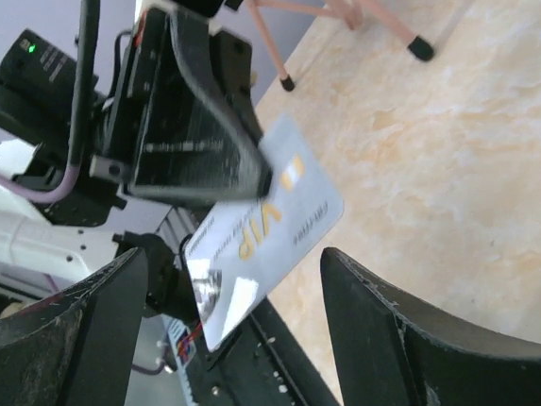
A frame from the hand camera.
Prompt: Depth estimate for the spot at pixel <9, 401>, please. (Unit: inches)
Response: 2

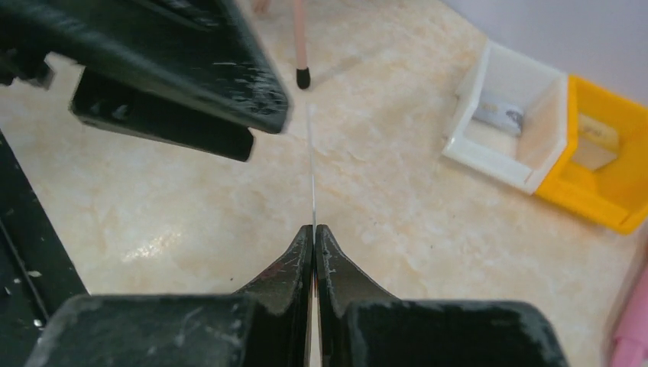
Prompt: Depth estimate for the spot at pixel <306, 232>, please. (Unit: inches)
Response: 5

